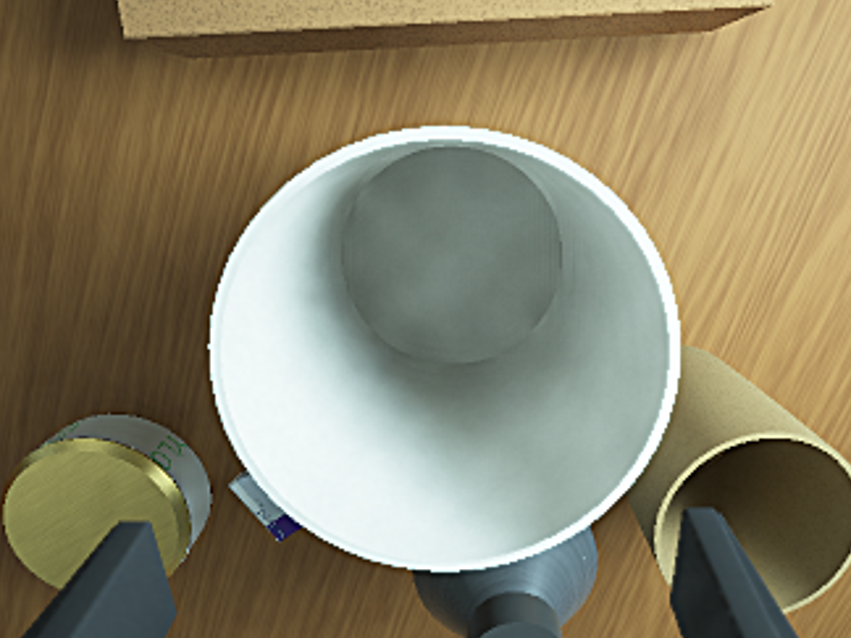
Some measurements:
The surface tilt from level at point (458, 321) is 0°.
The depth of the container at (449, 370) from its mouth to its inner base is 0.15 m.
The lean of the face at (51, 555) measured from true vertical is 90°.
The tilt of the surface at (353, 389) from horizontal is 89°.
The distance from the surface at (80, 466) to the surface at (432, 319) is 0.17 m.
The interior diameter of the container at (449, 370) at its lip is 0.11 m.
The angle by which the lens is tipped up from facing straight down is 16°.
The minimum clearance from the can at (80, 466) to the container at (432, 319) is 0.11 m.
